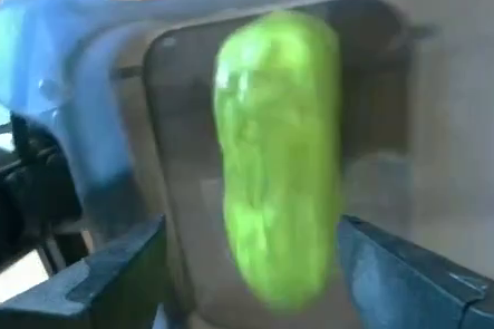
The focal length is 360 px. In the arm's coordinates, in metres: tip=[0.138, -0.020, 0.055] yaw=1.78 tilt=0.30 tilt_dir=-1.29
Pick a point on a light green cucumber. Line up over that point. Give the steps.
Light green cucumber: pixel (279, 153)
Spot straight below the gripper: (267, 199)
Error right in the picture ≈ 0.003 m
Error up in the picture ≈ 0.017 m
Picture right, in the arm's axes = (cos(yaw), sin(yaw)) = (cos(1.78), sin(1.78)) = (-0.208, 0.978)
Picture up, in the arm's axes = (-sin(yaw), cos(yaw)) = (-0.978, -0.208)
Move = error right · picture right + error up · picture up = 0.003 · (-0.208, 0.978) + 0.017 · (-0.978, -0.208) = (-0.017, -0.001) m
Goal = tip + move = (0.138, -0.020) + (-0.017, -0.001) = (0.121, -0.021) m
Distance to move = √((-0.017)² + (-0.001)²) = 0.017 m
Lined up to begin with (within 0.02 m)? 0.017 < 0.02, so yes
